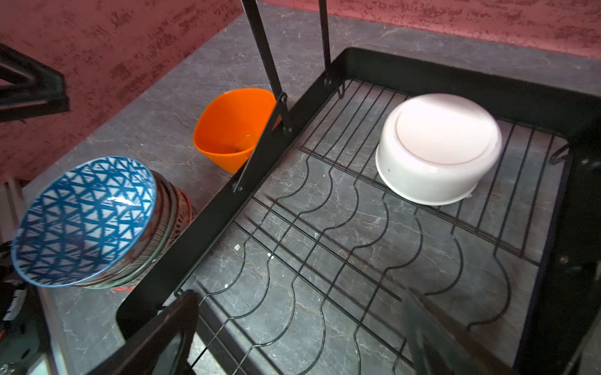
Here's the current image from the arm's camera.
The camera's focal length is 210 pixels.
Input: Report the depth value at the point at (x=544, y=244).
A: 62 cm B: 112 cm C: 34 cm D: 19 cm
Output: D
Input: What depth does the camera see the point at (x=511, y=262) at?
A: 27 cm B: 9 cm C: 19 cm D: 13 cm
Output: C
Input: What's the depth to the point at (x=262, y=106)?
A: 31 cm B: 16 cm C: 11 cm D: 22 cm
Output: A
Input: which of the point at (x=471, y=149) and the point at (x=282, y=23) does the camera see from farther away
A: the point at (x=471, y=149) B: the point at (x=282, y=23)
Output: B
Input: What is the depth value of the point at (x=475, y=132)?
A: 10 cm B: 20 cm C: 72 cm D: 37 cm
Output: B
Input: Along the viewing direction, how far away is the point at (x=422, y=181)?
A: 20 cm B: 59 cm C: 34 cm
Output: A
